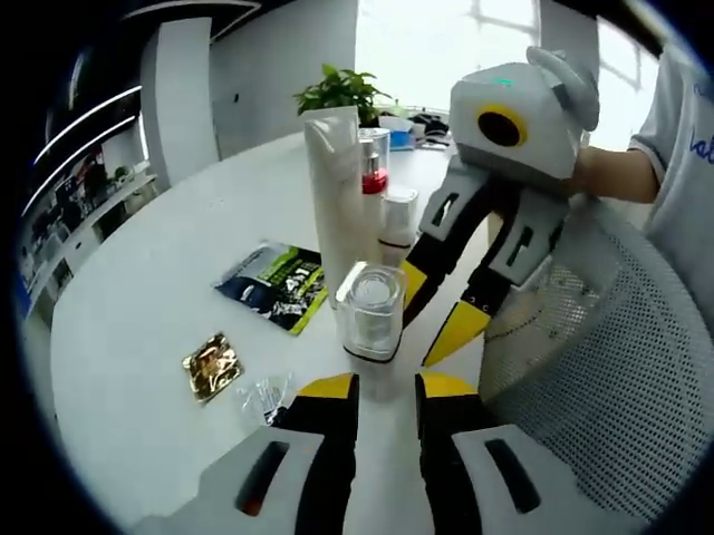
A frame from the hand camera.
[request] distance camera pixel <387, 255>
(A) 42.7 centimetres
(B) 19.5 centimetres
[reply] B
[request] From where this photo was taken, how far away is pixel <376, 227>?
(A) 18.4 centimetres
(B) 9.1 centimetres
[reply] A
[request] Is pixel <462, 155> in excess of 5 centimetres from the lens?
(A) Yes
(B) No
[reply] A
[request] How much distance separates the camera from pixel <280, 146>?
(A) 186.1 centimetres
(B) 94.2 centimetres
(C) 47.6 centimetres
(D) 24.1 centimetres
[reply] B
[request] Which is the closer of the two, pixel <379, 433> or pixel <296, 387>?
(A) pixel <296, 387>
(B) pixel <379, 433>
[reply] B
